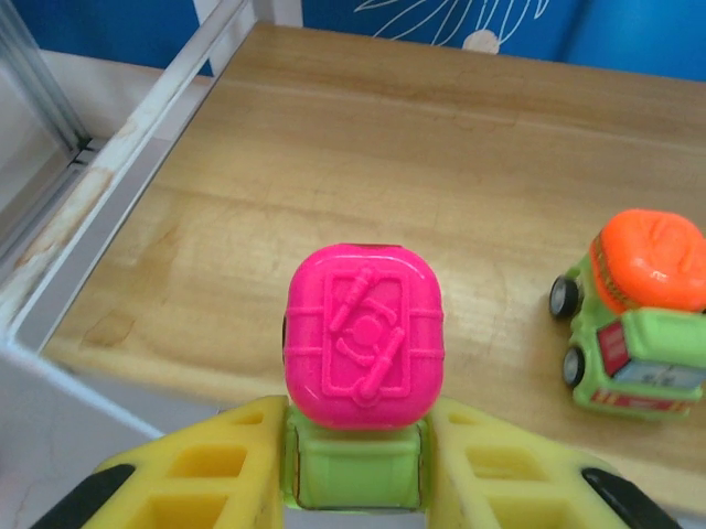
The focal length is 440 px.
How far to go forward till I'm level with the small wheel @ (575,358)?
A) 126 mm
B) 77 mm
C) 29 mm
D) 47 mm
C
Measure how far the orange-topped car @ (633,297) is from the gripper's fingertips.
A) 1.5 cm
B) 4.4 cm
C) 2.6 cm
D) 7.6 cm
D
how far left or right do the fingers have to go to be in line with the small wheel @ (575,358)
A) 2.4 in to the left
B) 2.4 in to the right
B
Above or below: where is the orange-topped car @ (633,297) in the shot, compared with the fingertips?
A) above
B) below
A
